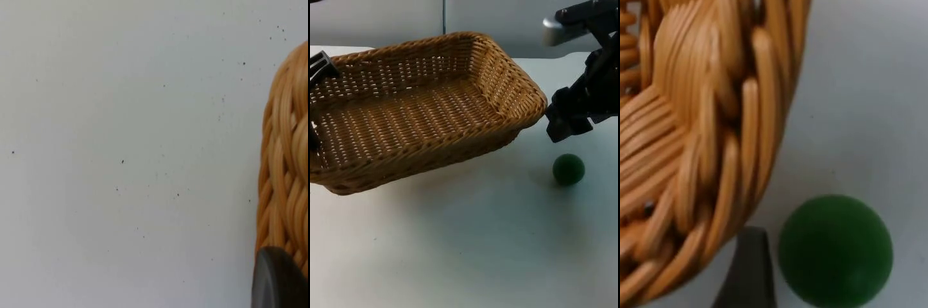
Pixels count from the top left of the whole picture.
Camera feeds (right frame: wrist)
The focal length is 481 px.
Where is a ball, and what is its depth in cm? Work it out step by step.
Position in the image: (834, 249)
Edge pixels: (777, 251), (892, 251)
Apparent size = 892 - 777 = 115 px
Physical size ≈ 4.3 cm
Distance = focal length * physical size / apparent size = 481 * 4.3 / 115 = 18.0 cm
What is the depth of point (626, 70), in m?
0.179
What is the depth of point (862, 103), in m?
0.214
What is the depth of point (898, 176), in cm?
21.2
